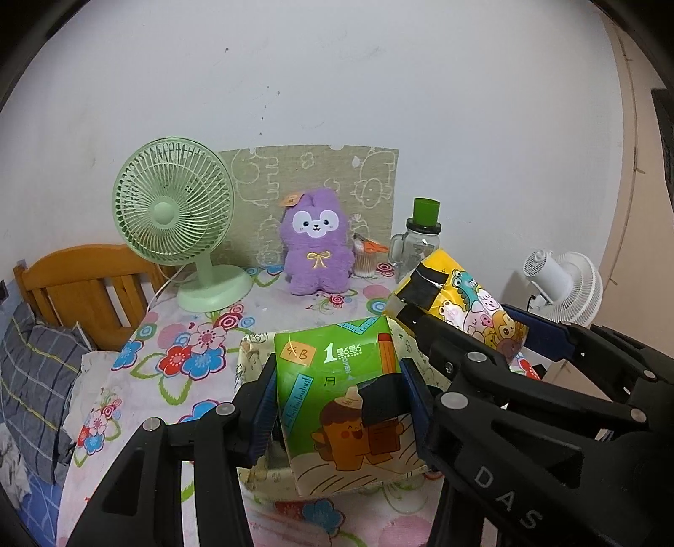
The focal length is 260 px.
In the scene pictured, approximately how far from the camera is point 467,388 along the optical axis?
0.069 meters

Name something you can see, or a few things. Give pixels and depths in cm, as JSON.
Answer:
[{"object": "green desk fan", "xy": [177, 219], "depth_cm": 31.7}, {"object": "green lid", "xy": [426, 211], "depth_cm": 45.5}, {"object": "cream storage box", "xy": [249, 362], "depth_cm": 24.4}, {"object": "purple plush toy", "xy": [316, 244], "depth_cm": 48.5}, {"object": "green tissue pack", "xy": [350, 396], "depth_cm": 9.3}]

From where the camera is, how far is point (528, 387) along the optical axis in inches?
2.17

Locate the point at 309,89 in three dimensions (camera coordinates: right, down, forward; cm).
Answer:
(-6.4, -43.1, 41.6)

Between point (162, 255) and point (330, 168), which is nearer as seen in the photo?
point (162, 255)

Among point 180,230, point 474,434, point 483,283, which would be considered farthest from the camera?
point 483,283

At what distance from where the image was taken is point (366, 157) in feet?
1.691

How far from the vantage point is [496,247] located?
672 mm

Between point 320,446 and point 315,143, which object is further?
point 315,143

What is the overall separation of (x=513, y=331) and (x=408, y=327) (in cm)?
5.7

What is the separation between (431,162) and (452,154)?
0.064 m

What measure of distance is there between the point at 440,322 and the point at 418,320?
0.53 inches

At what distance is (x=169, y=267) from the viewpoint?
1.820 ft

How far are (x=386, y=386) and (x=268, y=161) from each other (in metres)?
0.543

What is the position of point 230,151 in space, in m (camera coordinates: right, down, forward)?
(-0.239, -0.312, 0.466)

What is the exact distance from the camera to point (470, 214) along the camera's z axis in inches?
24.05

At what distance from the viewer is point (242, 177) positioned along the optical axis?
0.504 meters

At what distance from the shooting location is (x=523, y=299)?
78.9 centimetres
